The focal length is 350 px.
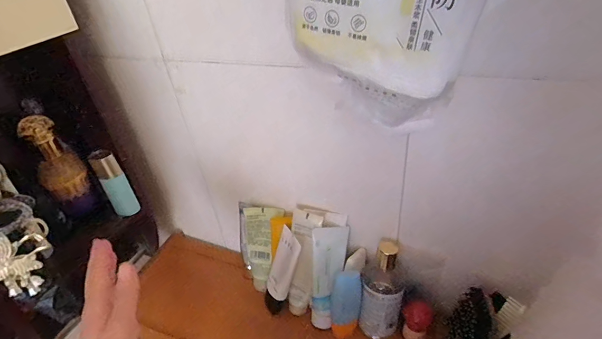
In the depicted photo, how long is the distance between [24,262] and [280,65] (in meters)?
0.325

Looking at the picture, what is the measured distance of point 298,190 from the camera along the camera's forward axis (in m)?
0.485

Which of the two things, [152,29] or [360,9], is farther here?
[152,29]

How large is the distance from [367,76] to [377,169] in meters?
0.173

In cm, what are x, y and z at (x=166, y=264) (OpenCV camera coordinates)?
(-23.9, 16.9, 61.3)

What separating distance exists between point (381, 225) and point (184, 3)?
14.01 inches

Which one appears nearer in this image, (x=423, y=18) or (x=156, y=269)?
(x=423, y=18)

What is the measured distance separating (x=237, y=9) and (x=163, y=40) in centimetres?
11.1

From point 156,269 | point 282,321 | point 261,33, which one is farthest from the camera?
point 156,269

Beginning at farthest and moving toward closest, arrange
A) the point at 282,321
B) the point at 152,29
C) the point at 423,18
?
the point at 282,321 > the point at 152,29 > the point at 423,18

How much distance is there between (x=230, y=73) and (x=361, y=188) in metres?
0.212

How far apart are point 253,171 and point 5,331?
364 millimetres

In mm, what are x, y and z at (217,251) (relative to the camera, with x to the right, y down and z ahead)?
(-153, 149, 634)

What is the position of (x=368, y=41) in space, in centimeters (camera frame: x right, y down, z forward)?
(4.6, -8.6, 23.5)

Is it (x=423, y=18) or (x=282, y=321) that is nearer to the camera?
(x=423, y=18)

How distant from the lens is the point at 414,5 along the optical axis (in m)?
0.211

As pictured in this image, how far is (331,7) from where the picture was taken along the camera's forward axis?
0.236 m

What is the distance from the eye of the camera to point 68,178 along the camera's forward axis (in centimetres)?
46.1

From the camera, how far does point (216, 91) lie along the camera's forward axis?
1.430 feet

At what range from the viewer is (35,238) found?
346 millimetres

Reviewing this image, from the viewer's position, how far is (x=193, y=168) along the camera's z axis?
53.9cm

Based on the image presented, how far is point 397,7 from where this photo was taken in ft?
0.710

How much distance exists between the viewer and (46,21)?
1.208ft
